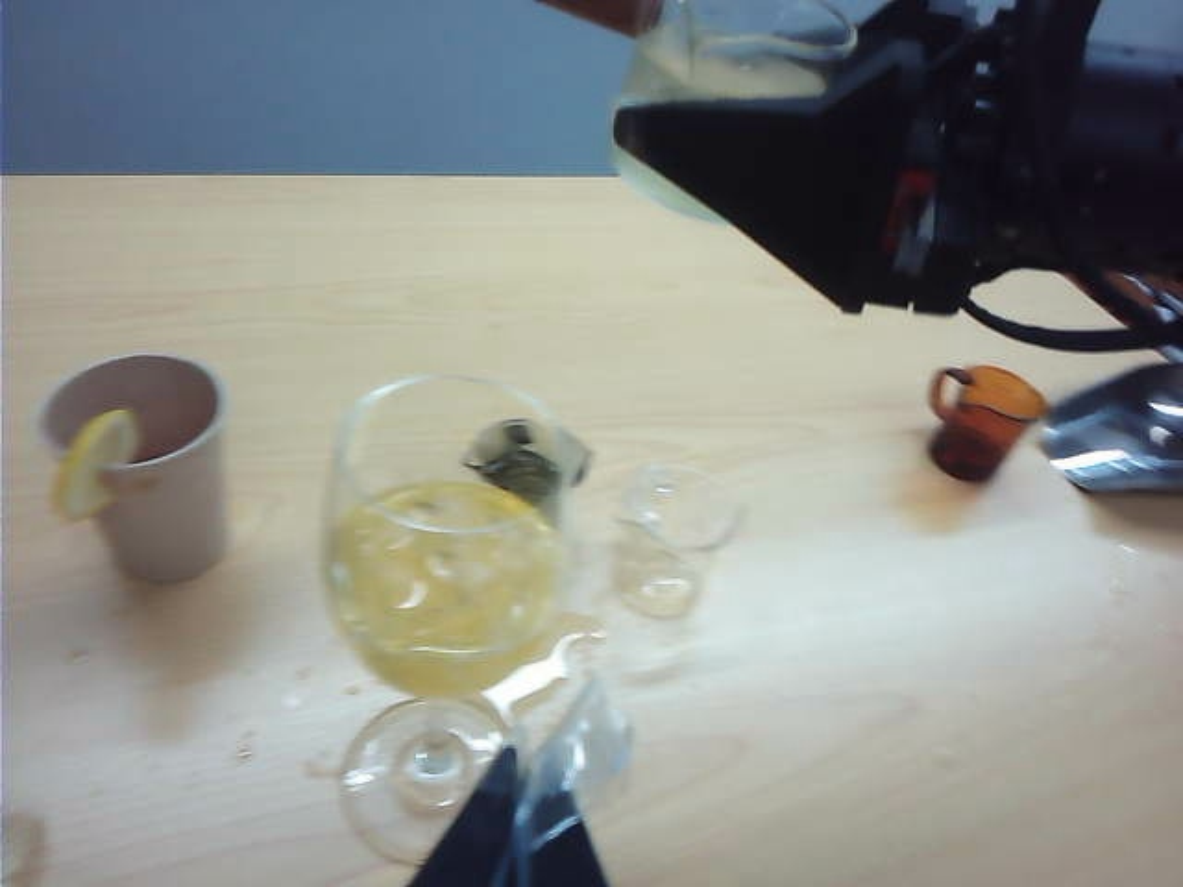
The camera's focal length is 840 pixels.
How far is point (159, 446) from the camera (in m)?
0.418
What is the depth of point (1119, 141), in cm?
20.5
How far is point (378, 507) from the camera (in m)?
0.245
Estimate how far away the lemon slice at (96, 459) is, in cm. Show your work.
True size ≈ 4.8 cm
Opposite edges: (69, 519), (120, 408)
Size in pixels = √((120 - 69)² + (519 - 408)²) = 122 px
Depth = focal length × true size / size in pixels = 840 × 4.8 / 122 = 33.0 cm
